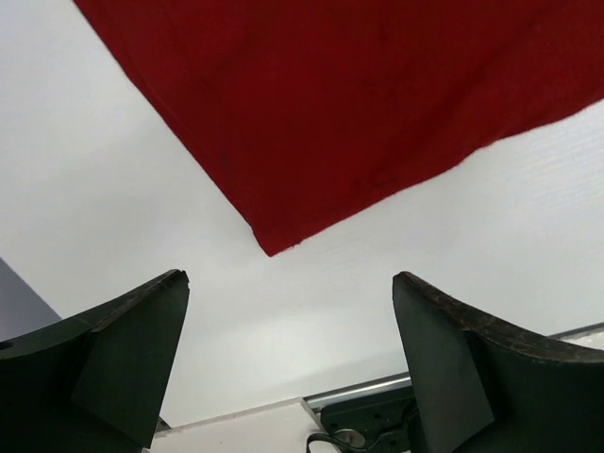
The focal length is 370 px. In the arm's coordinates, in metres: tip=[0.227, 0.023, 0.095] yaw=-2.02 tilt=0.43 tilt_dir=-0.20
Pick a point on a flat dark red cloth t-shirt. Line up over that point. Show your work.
Flat dark red cloth t-shirt: at (359, 104)
Going straight down, the gripper lands at: (310, 197)
Error right in the image ≈ 0.026 m
Error up in the image ≈ 0.054 m
Image right, in the arm's axes = (cos(yaw), sin(yaw)) = (cos(-2.02), sin(-2.02)) = (-0.434, -0.901)
Image up, in the arm's axes = (-sin(yaw), cos(yaw)) = (0.901, -0.434)
Move = error right * image right + error up * image up = 0.026 * (-0.434, -0.901) + 0.054 * (0.901, -0.434) = (0.037, -0.047) m
Target = tip + move = (0.227, 0.023) + (0.037, -0.047) = (0.264, -0.024) m
Length of the move = sqrt(0.037^2 + (-0.047)^2) = 0.060 m
Lined up to begin with (within 0.02 m)? 0.060 >= 0.02, so no
